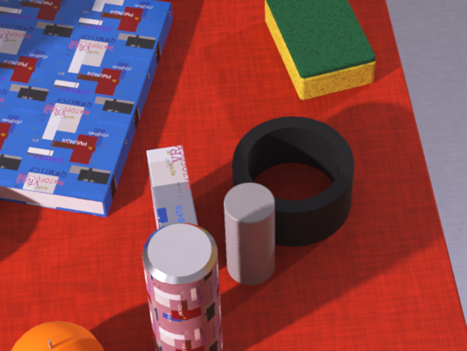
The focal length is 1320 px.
| required jaw opening for the cylinder at pixel 249,233 | 3.8 cm |
| farther from lens, the can at pixel 183,288 or the roll of tape | the roll of tape |
| straight-line distance the can at pixel 183,288 to the roll of tape at pixel 309,151 | 25.0 cm |
| the cylinder at pixel 249,233 camera range | 100.8 cm |
